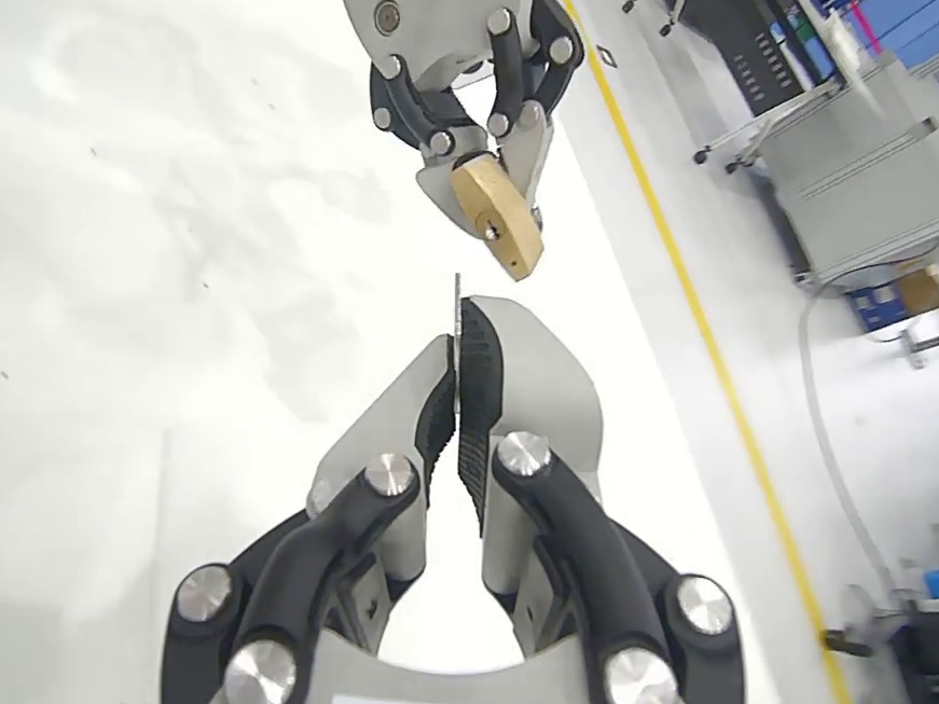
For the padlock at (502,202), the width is 2.5 cm.
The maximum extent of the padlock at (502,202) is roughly 4.8 cm.
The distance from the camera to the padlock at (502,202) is 19.8 cm.
